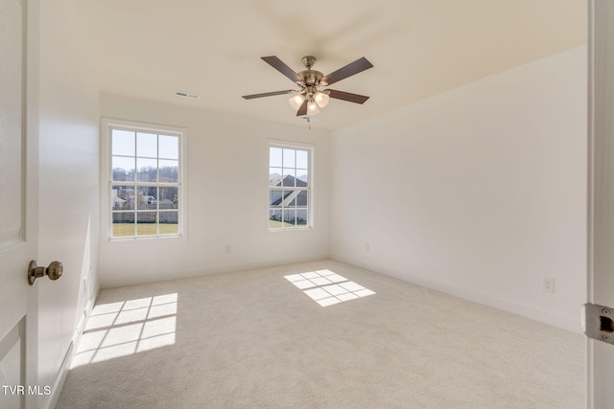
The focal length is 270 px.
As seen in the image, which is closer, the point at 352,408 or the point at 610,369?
the point at 610,369

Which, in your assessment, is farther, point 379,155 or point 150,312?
point 379,155

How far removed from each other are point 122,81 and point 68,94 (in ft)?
5.22

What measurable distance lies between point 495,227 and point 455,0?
2.25 metres

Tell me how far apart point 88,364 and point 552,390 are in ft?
10.2

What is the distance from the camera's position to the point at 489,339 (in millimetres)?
2324

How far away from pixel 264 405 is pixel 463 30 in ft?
10.1

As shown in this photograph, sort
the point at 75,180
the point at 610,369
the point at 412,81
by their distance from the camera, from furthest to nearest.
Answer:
1. the point at 412,81
2. the point at 75,180
3. the point at 610,369

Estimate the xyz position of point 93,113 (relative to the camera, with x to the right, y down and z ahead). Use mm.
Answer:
(-2344, -1001, 2992)

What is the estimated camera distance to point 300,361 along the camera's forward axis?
6.60 feet

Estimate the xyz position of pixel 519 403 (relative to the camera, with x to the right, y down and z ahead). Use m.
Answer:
(1.25, 1.17, 1.60)

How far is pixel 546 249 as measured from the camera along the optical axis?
2629mm

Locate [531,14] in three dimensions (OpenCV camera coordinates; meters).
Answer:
(1.68, -1.42, 2.04)

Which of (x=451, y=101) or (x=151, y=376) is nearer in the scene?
(x=151, y=376)

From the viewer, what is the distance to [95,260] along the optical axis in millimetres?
3162

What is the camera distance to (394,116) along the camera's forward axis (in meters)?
4.12

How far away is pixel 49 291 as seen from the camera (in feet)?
4.84

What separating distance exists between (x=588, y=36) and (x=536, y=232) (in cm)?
286

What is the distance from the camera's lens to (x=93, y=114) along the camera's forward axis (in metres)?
2.99

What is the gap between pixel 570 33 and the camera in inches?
88.4

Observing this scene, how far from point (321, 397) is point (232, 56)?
292cm

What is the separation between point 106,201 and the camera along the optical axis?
357 centimetres

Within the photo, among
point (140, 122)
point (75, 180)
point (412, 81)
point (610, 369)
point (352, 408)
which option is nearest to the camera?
point (610, 369)
